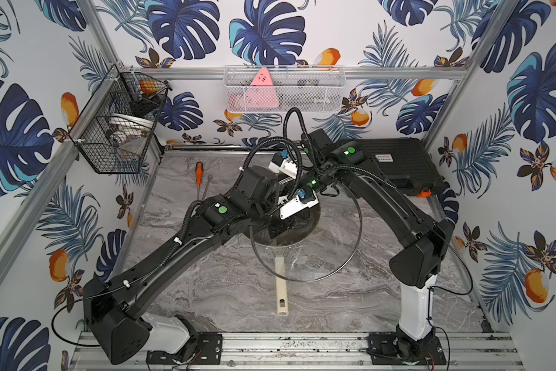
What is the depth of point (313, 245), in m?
0.957
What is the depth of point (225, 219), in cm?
49.8
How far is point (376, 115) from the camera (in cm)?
111.4
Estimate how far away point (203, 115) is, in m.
1.125
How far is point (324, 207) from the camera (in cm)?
107.1
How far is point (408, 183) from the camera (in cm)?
107.6
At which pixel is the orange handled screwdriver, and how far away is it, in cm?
(199, 172), 115.0 cm
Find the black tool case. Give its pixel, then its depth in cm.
(409, 160), 112.1 cm
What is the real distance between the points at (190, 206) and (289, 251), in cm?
52.7
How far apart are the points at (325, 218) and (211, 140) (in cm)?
63.0
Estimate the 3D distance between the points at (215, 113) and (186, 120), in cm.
13.7
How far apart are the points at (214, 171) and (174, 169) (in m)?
0.182
